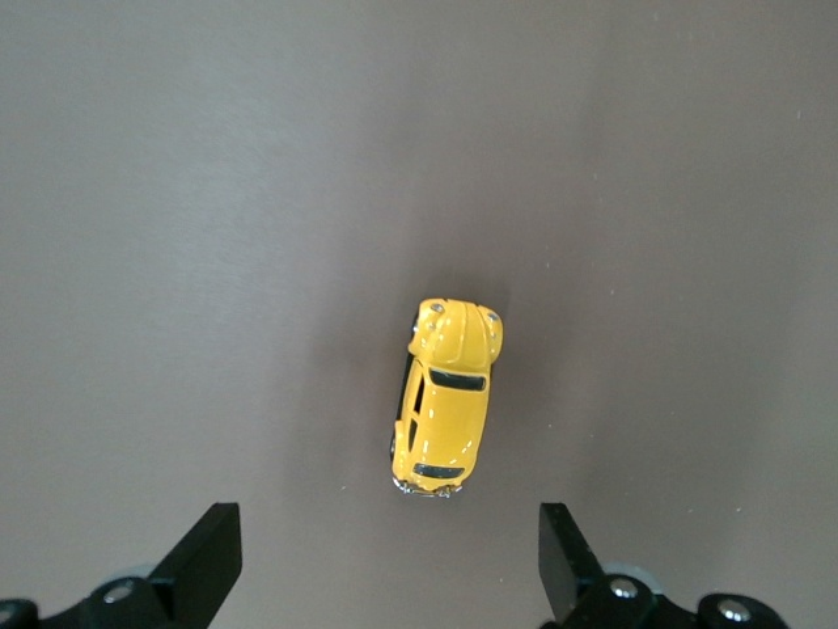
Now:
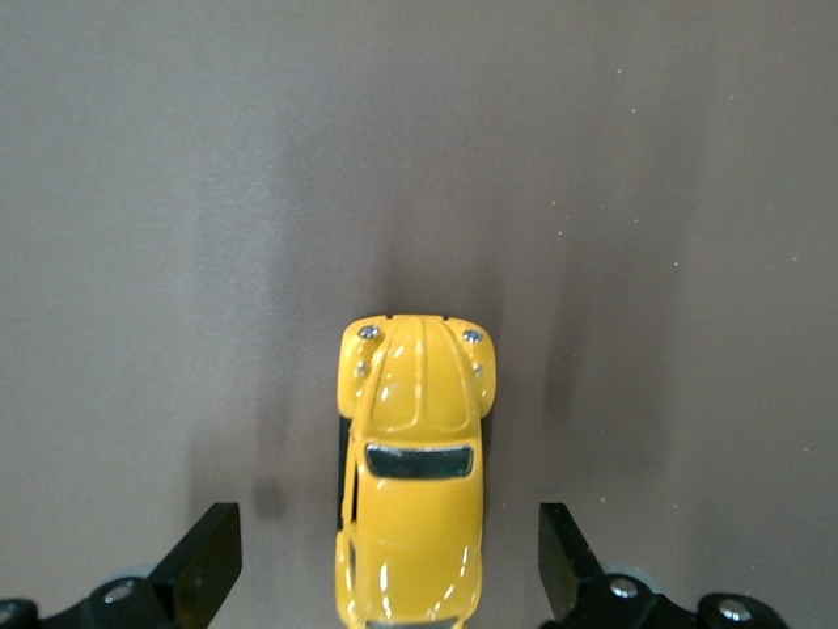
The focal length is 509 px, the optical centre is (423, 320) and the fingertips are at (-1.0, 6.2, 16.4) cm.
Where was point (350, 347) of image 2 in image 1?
[425, 315]
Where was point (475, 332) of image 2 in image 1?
[493, 315]
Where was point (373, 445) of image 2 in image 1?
[433, 369]
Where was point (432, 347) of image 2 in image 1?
[470, 319]
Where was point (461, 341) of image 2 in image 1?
[485, 318]
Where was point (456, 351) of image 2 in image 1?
[483, 324]
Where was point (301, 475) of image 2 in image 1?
[374, 382]
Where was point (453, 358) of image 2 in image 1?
[481, 327]
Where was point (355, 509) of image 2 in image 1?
[419, 402]
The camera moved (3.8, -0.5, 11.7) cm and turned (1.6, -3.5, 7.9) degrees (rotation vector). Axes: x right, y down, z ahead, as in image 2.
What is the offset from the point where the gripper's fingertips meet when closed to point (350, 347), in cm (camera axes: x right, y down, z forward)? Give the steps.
Same point in image 1: (425, 315)
Lens distortion: small
Corrected for the turn = (425, 315) rotated by (-1.6, 3.5, -7.9) degrees = (456, 327)
Shift in x = 456 - 350 = 106 px
Pixels from centre = 456 - 423 = 33 px
Depth = (focal length * move right - pixels from centre * move ahead) / shift = (509 * 3.8 - 33 * 11.7) / 106 = (1934.2 - 386.1) / 106 = 1548.1 / 106 = 14.6 cm
Right of the camera = (x - centre x) * depth / focal length = (350 - 423) * 14.6 / 509 = -2.1 cm
Down from the camera = (y - centre y) * depth / focal length = (347 - 320) * 14.6 / 509 = 0.8 cm
Offset = (right, down, depth) - fingertips = (-2.1, 0.8, 14.6) - (-1.0, 6.2, 16.4) = (-1.1, -5.4, -1.8) cm
Between the fingers? no
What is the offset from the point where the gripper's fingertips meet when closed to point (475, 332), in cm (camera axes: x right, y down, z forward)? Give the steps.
Same point in image 1: (493, 315)
Lens distortion: small
Corrected for the turn = (493, 315) rotated by (-1.6, 3.5, -7.9) degrees = (524, 317)
Shift in x = 524 - 475 = 49 px
Pixels from centre = 524 - 423 = 101 px
Depth = (focal length * move right - pixels from centre * move ahead) / shift = (509 * 3.8 - 101 * 11.7) / 49 = (1934.2 - 1181.7) / 49 = 752.5 / 49 = 15.4 cm
Right of the camera = (x - centre x) * depth / focal length = (475 - 423) * 15.4 / 509 = 1.6 cm
Down from the camera = (y - centre y) * depth / focal length = (332 - 320) * 15.4 / 509 = 0.4 cm
Offset = (right, down, depth) - fingertips = (1.6, 0.4, 15.4) - (-1.0, 6.2, 16.4) = (2.6, -5.8, -1.0) cm
Between the fingers? no
